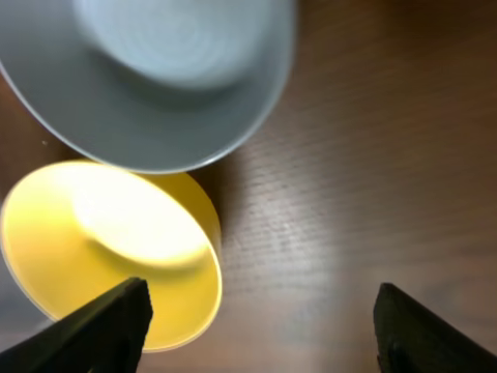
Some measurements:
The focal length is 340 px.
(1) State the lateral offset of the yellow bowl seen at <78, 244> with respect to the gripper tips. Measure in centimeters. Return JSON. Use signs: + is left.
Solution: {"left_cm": 12}
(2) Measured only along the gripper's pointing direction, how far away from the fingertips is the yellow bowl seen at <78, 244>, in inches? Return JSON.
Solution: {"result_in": 4}
